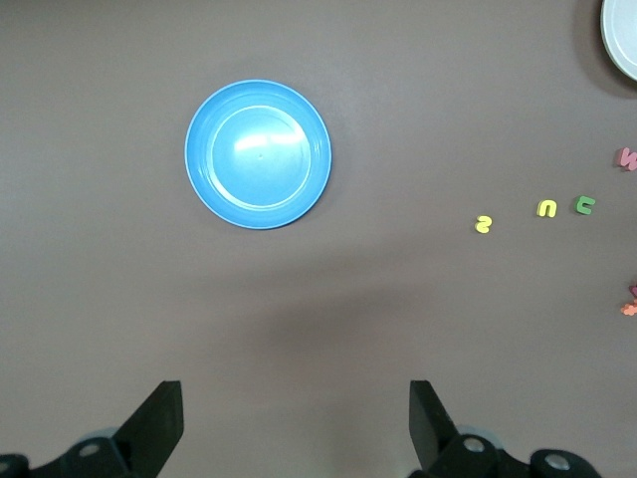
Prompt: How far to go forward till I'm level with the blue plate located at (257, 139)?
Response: About 38.1 centimetres

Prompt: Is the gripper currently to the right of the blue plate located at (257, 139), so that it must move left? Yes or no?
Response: Yes

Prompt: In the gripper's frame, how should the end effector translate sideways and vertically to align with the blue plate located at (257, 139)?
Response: Left 7.9 centimetres / up 17.1 centimetres

